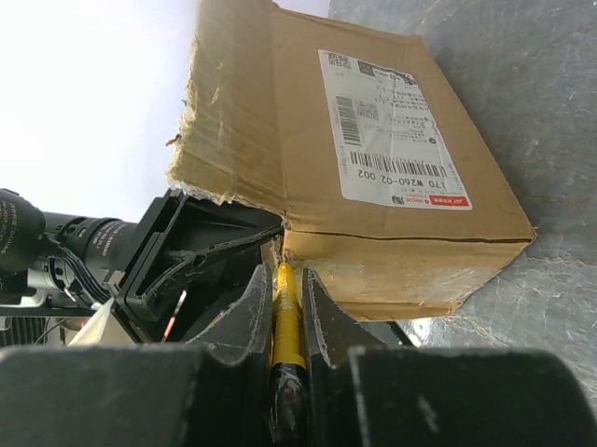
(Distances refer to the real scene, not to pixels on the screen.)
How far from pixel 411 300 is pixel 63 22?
0.653 meters

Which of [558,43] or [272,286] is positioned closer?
[272,286]

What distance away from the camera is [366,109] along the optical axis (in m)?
0.223

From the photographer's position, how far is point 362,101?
227 mm

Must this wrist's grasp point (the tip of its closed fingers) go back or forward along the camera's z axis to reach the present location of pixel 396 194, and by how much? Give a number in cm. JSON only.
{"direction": "forward", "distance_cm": 4.1}

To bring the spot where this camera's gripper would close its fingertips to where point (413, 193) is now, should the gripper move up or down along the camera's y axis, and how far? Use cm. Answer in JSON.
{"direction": "up", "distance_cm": 3.7}

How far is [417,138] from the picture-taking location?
219 millimetres

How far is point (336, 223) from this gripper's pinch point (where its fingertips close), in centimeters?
3.6

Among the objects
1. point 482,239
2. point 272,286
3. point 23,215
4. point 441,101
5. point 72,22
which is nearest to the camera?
point 272,286

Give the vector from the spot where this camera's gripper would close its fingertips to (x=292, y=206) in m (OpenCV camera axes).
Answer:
(0.000, -0.029, 0.020)

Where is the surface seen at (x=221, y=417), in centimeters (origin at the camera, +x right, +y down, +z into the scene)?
(-0.9, 2.3, 4.4)

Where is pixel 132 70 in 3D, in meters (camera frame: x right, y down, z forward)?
(-0.277, -0.260, 0.610)

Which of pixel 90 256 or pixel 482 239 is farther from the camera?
pixel 90 256

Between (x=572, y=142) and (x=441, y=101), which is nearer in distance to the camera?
(x=572, y=142)

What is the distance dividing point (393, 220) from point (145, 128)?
0.595 meters

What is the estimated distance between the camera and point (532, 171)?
0.693 feet

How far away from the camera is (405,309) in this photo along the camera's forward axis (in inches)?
9.66

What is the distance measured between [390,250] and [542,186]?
102 mm

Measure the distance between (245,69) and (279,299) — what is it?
147 mm

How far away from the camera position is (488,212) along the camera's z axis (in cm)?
19.2

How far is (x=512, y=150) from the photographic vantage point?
0.226m

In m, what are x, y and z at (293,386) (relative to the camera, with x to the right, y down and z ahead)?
(-0.001, 0.035, 0.078)

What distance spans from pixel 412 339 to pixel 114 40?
625 mm

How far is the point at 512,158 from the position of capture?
22.5cm

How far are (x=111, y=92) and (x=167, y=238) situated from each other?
1.682 ft

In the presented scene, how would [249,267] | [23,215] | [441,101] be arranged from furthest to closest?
[249,267] → [441,101] → [23,215]

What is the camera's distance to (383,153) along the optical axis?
20.5 cm
